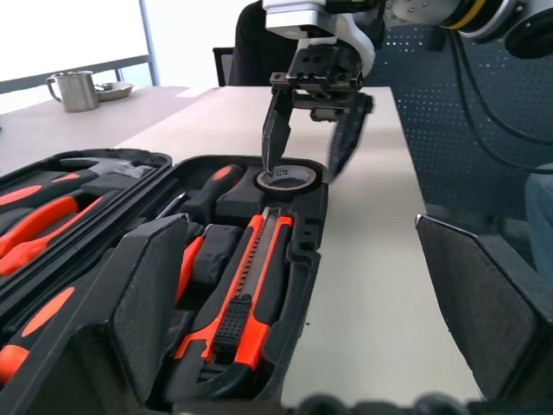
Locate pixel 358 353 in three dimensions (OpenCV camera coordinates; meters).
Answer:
(0.039, 0.068, 0.159)

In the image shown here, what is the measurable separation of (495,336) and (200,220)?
201mm

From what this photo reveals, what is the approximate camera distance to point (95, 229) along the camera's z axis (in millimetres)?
215

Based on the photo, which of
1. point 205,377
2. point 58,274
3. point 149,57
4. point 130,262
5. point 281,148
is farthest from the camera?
point 149,57

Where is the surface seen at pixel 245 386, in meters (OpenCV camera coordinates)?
(-0.011, 0.068, 0.130)

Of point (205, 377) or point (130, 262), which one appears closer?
point (130, 262)

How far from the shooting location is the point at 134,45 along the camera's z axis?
129.3cm

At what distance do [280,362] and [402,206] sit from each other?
0.19 metres

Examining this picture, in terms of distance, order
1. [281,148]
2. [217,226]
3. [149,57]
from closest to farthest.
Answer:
[217,226], [281,148], [149,57]

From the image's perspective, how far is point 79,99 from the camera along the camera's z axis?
0.65 m

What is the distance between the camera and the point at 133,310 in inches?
2.55

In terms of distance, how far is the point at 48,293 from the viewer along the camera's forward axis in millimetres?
172

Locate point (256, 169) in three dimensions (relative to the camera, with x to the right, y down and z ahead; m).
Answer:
(-0.016, -0.035, 0.302)

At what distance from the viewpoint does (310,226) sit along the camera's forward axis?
0.707 ft

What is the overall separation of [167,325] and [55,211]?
0.21 meters

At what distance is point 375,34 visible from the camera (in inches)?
10.50

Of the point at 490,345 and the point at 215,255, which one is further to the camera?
the point at 215,255

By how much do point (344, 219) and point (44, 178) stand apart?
0.854 ft

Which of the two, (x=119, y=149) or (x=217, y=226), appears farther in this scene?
(x=119, y=149)

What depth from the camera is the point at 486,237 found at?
0.08 metres

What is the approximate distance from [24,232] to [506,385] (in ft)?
0.84

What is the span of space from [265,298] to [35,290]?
0.12 meters

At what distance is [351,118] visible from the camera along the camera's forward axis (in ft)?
0.80
